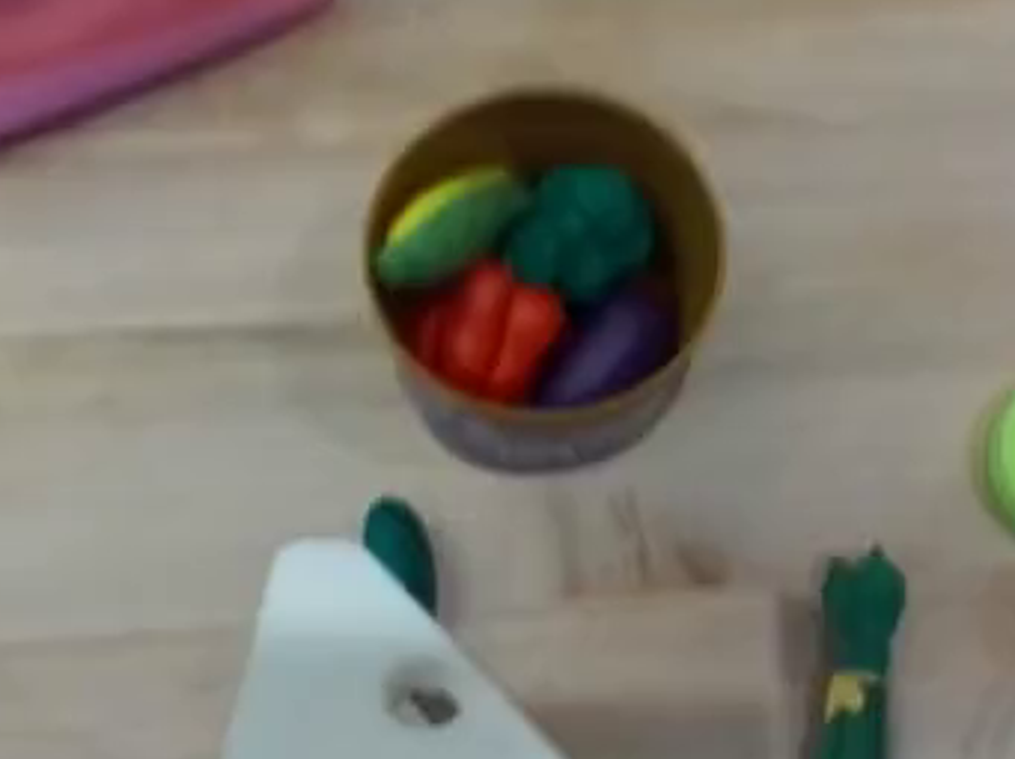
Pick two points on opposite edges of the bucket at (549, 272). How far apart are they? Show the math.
Actual span ≈ 15.4 cm
Edge pixels: (486, 101), (616, 449)
Apparent span = √((616 - 486)² + (449 - 101)²) = 371 px
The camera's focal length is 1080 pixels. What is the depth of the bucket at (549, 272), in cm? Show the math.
Depth = focal length × actual span / apparent span = 1080 × 15.4 / 371 = 44.8 cm
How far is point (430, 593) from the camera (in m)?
0.462
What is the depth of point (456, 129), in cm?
44.4
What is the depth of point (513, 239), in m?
0.464
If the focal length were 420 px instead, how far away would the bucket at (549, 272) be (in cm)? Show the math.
Depth = focal length × actual span / apparent span = 420 × 15.4 / 371 = 17.4 cm
